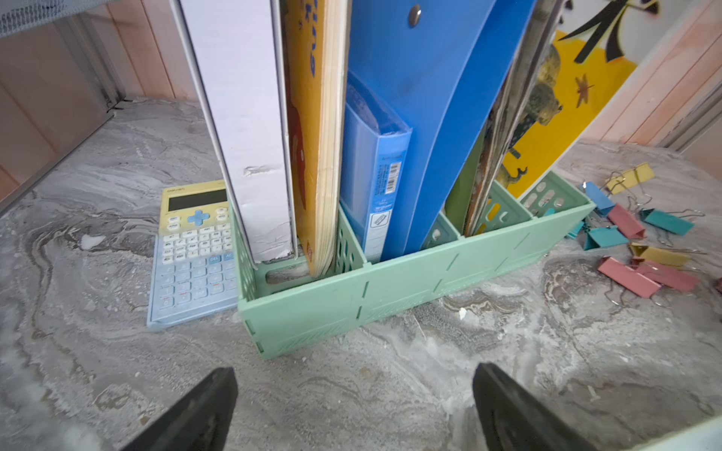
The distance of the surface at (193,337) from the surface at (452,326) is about 23 centimetres.
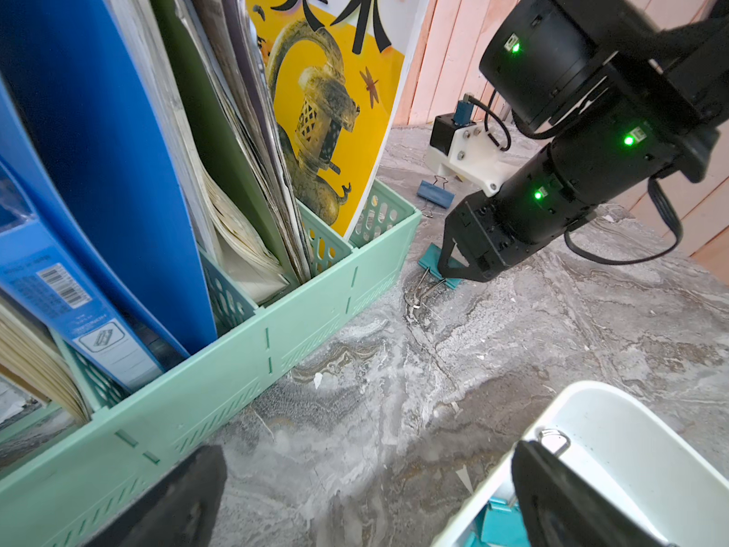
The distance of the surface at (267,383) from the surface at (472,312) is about 21 centimetres.
